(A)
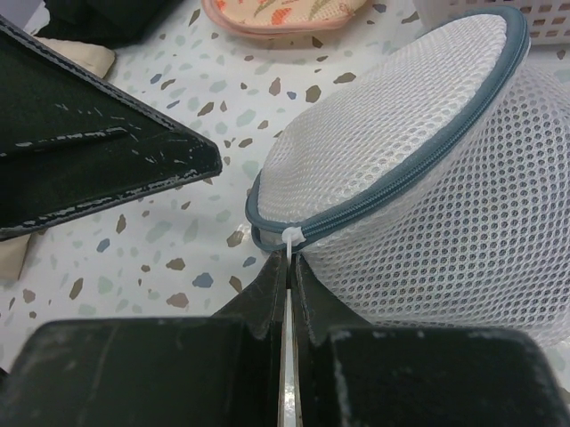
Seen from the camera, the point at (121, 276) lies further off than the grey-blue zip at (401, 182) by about 18.2 cm.
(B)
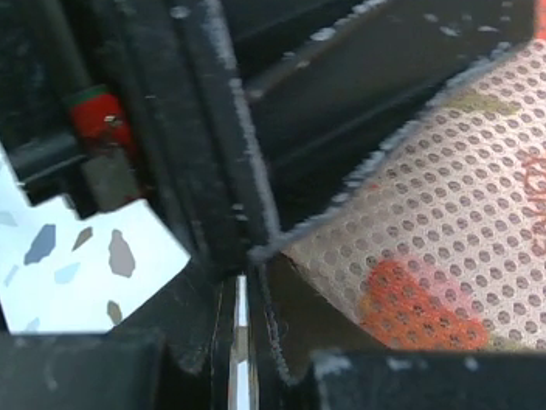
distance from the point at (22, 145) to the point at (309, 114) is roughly 4.4 cm
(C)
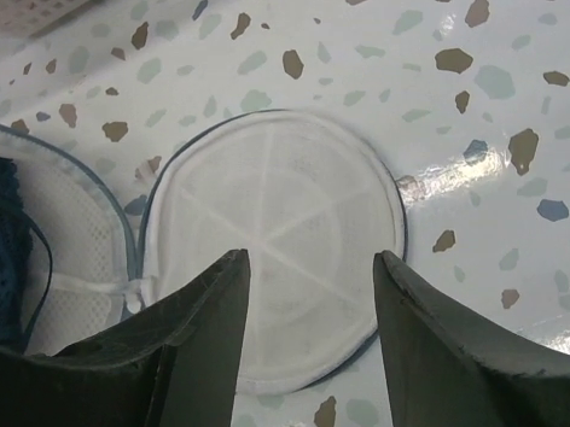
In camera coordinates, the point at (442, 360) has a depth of 7.4 cm.
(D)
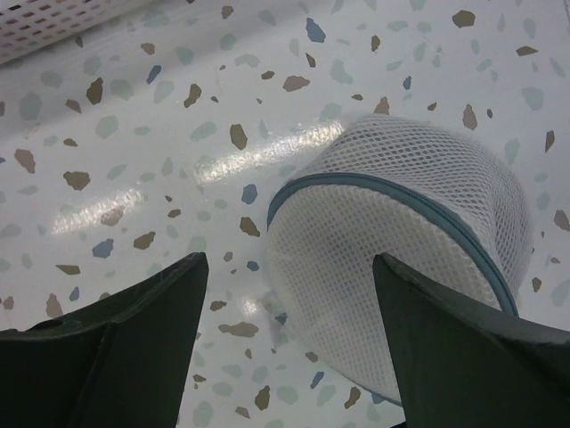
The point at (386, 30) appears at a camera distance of 27.9 cm.
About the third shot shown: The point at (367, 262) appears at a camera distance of 26.5 cm.
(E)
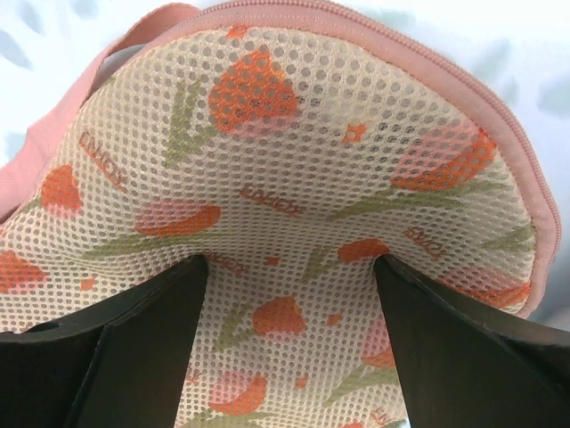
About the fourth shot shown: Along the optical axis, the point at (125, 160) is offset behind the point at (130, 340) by 18.7 cm.
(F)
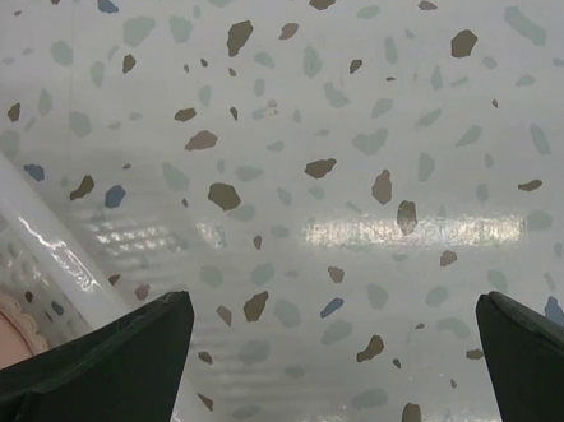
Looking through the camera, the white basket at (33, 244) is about 21.6 cm away.
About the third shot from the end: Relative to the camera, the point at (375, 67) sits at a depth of 28.0 cm.
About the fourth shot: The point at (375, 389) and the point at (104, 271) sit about 21.8 cm from each other.
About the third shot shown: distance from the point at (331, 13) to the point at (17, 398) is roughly 29.7 cm
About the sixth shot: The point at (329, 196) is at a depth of 30.4 cm.
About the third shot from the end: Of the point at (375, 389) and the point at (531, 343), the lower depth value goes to the point at (531, 343).
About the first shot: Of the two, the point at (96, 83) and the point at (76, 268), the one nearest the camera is the point at (96, 83).
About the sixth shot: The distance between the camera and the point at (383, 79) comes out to 30.7 cm.
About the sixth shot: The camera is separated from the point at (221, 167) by 31.8 cm.
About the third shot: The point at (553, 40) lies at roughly 26.0 cm from the camera.
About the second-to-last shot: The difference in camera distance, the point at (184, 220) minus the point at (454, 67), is 2.0 cm.
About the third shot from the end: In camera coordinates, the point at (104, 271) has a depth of 27.1 cm.
